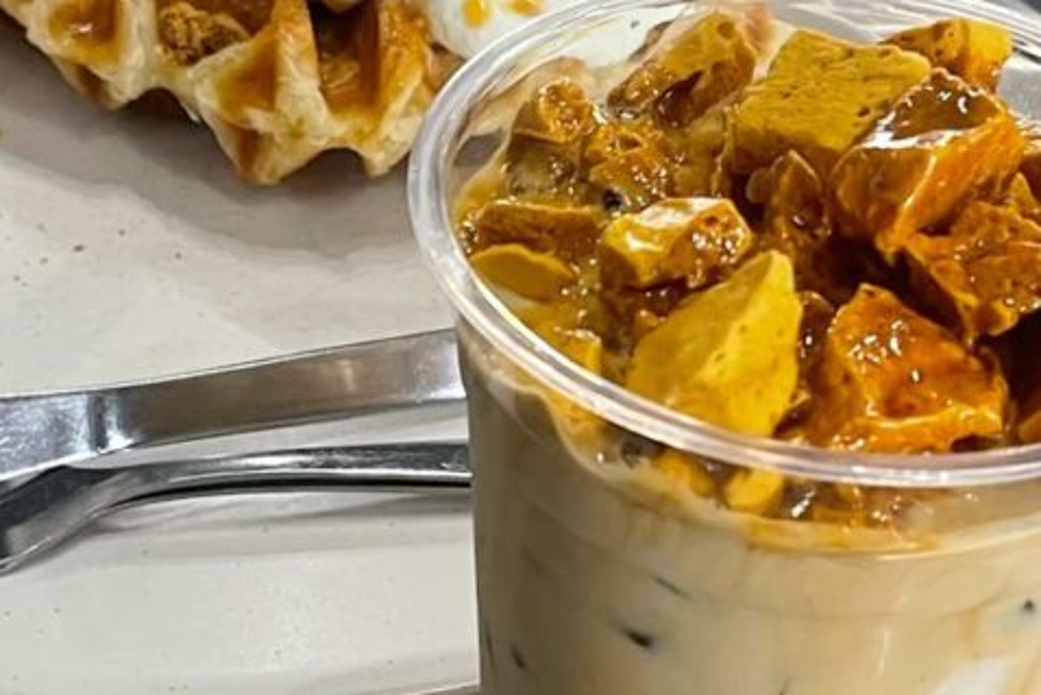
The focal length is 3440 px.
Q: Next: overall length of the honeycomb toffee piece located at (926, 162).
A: It comes to about 26 millimetres.
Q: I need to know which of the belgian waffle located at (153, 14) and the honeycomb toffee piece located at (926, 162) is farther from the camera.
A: The more distant is the belgian waffle.
